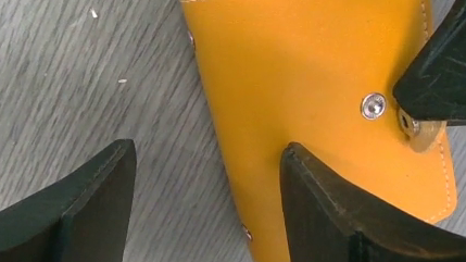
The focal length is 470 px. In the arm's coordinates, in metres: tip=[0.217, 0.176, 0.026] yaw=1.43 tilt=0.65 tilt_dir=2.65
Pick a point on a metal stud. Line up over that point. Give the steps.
Metal stud: pixel (374, 100)
Spot straight below the gripper: (192, 132)
Offset right in the picture ≈ 0.052 m
Offset up in the picture ≈ 0.015 m
Picture right, in the arm's axes = (cos(yaw), sin(yaw)) = (cos(1.43), sin(1.43)) = (0.140, 0.990)
Picture up, in the arm's axes = (-sin(yaw), cos(yaw)) = (-0.990, 0.140)
Move = offset right × picture right + offset up × picture up = 0.052 × (0.140, 0.990) + 0.015 × (-0.990, 0.140) = (-0.008, 0.054) m
Goal = tip + move = (0.217, 0.176) + (-0.008, 0.054) = (0.209, 0.230) m
Distance to move = √((-0.008)² + 0.054²) = 0.055 m
Lined up before moving (within 0.02 m)? 0.055 ≥ 0.02, so no
